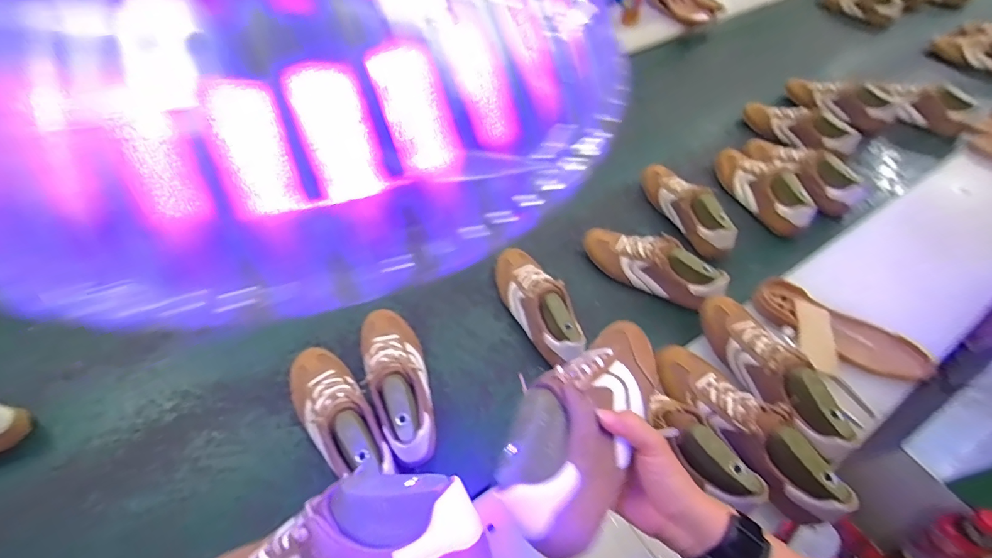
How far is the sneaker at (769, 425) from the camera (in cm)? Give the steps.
Edges: (673, 345), (840, 518)
Actual size parallel to the image plane ≈ 32.4 cm
Size in pixels = sqrt((840 - 673)^2 + (518 - 345)^2) = 240 px
Focal length ≈ 440 px
Distance from the camera = focal length * actual size / size in pixels = 440 * 32.4 / 240 = 59.4 cm
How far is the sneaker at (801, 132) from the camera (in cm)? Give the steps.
Edges: (742, 115), (861, 139)
Actual size parallel to the image plane ≈ 31.9 cm
Size in pixels = sqrt((861 - 742)^2 + (139 - 115)^2) = 121 px
Distance from the camera = focal length * actual size / size in pixels = 440 * 31.9 / 121 = 116.0 cm
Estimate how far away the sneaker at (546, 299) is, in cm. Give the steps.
Edges: (502, 251), (578, 355)
Actual size parallel to the image plane ≈ 23.4 cm
Size in pixels = sqrt((578 - 502)^2 + (355 - 251)^2) = 129 px
Distance from the camera = focal length * actual size / size in pixels = 440 * 23.4 / 129 = 79.8 cm
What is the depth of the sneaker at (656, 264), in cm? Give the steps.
Edges: (584, 235), (726, 291)
Actual size parallel to the image plane ≈ 29.9 cm
Size in pixels = sqrt((726 - 584)^2 + (291 - 235)^2) = 153 px
Distance from the camera = focal length * actual size / size in pixels = 440 * 29.9 / 153 = 86.0 cm
